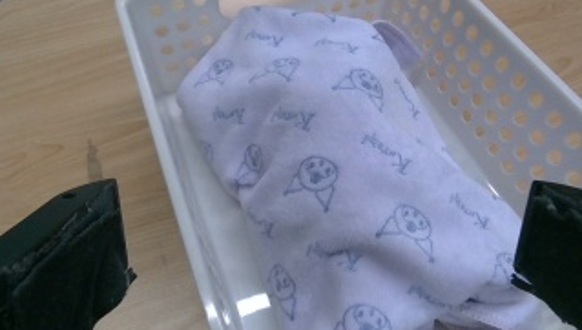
**If you stretched a string from the spot at (190, 174) straight to the spot at (192, 106), how long would it be? Answer in millimeters. Number only.**
45

**What's the depth to the white perforated basket at (531, 112)? Answer in millimeters. Number only.**
238

**What's the distance from my viewpoint to the spot at (26, 57)? Answer in millimeters. Number only.**
328

**Compare the spot at (482, 279) with the spot at (190, 174): which one is closer to the camera?**
spot at (482, 279)

**How far is the folded lilac cloth at (340, 177) from me, looking through this camera? Answer in millimeters. Number only.**
190

**Depth reading at the spot at (389, 212)? Answer in millimeters. Number only.**
184

**I want to know how far the spot at (192, 106) is from the camera. Answer in millimeters. Number only.**
261

